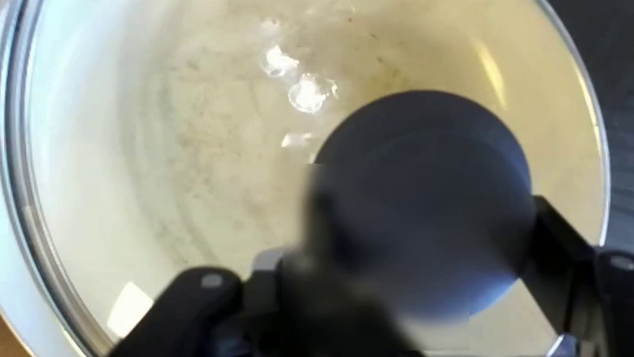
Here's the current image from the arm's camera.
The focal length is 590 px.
pixel (359,310) camera depth: 0.101 m.
camera-nearest of pixel (17,168) and pixel (619,269): Pixel (619,269).
the lid at pixel (413,127) depth value: 0.149 m.
pixel (578,257) z distance from camera: 0.131 m.
pixel (554,273) z distance from camera: 0.141 m.
pixel (465,142) observed depth: 0.145 m.
pixel (268,325) distance to camera: 0.117 m.
